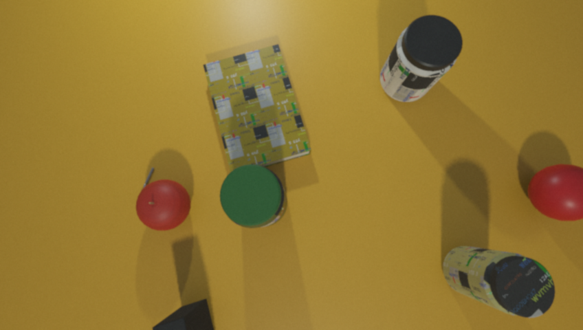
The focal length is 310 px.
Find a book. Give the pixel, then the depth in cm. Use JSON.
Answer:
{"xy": [256, 108], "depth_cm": 47.9}

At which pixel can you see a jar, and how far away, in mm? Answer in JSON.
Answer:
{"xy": [421, 57], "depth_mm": 394}

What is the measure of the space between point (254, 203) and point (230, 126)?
0.180 m

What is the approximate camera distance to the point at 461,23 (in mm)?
529

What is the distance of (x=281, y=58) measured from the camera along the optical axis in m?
0.494

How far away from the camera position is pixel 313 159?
49.0 centimetres

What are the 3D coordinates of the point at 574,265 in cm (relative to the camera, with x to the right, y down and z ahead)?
(41.8, 14.9, 45.3)

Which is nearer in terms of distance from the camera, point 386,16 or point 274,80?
point 274,80

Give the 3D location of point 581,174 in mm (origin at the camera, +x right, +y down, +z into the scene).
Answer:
(386, 12, 408)

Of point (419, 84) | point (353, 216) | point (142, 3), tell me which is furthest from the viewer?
point (142, 3)

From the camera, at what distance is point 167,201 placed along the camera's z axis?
0.417 metres

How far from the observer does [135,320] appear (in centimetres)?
45.1

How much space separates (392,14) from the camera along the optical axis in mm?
534

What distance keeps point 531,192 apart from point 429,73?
23.3 centimetres

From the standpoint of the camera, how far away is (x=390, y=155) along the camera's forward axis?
48.9cm

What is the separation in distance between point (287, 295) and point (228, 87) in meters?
0.331

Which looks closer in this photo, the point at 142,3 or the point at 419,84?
the point at 419,84

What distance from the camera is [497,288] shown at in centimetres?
33.3

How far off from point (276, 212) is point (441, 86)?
361 millimetres
